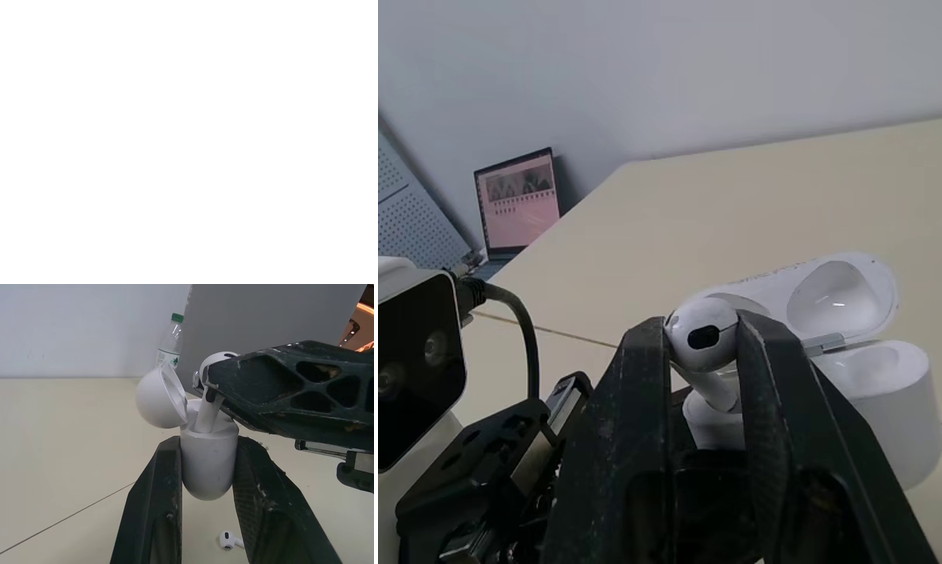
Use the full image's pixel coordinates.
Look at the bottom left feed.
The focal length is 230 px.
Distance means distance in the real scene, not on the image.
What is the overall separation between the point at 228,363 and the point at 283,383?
0.016 metres

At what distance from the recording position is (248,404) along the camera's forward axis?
0.205 ft

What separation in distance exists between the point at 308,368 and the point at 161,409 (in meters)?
0.045

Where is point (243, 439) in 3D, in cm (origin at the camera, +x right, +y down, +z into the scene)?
(2.1, 0.6, 8.5)

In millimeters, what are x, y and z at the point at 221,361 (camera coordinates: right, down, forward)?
(10, -18, 65)

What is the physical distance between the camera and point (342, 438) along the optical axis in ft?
0.204

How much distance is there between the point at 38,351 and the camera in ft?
1.745

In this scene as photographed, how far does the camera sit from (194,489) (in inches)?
3.27

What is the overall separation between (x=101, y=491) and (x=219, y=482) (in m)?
0.210

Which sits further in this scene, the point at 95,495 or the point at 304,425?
the point at 95,495

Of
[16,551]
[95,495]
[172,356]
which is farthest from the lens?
[172,356]

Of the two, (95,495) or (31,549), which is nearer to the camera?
(31,549)

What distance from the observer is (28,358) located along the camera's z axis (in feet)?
1.707

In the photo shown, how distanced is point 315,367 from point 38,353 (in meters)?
0.628

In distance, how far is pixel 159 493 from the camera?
63 millimetres

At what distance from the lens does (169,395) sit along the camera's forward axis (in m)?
0.074

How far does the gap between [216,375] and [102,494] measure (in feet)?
0.755

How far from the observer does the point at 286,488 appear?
6.3cm

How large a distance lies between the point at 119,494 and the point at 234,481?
204mm

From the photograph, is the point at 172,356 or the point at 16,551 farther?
the point at 172,356

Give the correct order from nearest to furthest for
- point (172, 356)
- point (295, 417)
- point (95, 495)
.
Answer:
point (295, 417), point (95, 495), point (172, 356)

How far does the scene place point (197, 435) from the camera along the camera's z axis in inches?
3.00

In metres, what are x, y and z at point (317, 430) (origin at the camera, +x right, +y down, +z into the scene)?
(0.035, 0.002, 0.062)
